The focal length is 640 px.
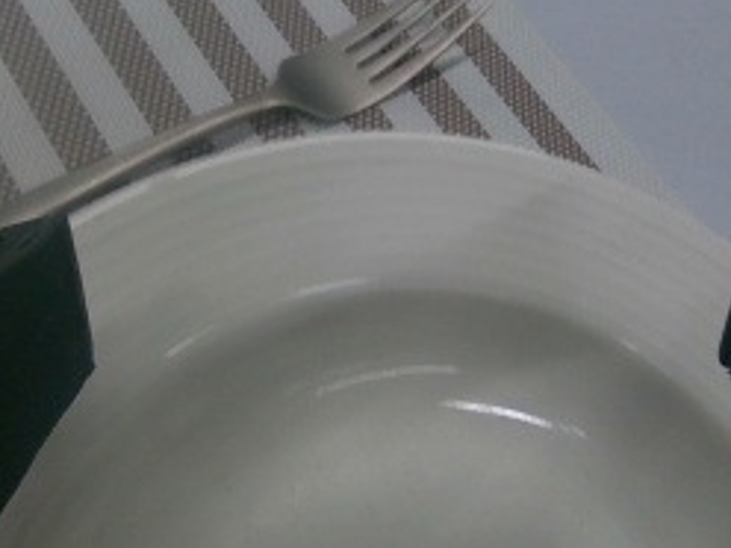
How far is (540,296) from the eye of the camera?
12.9cm

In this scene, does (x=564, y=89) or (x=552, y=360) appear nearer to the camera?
(x=552, y=360)

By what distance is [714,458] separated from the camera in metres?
0.129

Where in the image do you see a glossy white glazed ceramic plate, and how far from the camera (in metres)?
(434, 431), 0.135 metres

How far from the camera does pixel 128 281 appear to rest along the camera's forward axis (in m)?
0.109

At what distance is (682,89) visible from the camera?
19.7 centimetres

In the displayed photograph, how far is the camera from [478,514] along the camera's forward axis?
13.2 cm

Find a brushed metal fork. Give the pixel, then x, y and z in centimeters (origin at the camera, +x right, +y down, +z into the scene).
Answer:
(331,69), at (-0.9, -5.5, 17.2)

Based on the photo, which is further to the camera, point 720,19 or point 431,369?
point 720,19

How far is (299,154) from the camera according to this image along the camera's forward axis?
11.8 centimetres

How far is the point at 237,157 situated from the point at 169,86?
6.1 centimetres

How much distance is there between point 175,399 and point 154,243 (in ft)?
0.093

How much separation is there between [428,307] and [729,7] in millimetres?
172

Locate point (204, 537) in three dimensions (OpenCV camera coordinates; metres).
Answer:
(-0.031, 0.050, 0.119)

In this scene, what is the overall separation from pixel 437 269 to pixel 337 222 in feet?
0.072

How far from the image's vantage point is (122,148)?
15.2cm

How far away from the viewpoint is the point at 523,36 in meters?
0.192

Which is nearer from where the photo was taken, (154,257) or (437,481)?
(154,257)

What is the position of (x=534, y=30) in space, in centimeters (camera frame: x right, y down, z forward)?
(5.1, -7.3, 19.4)
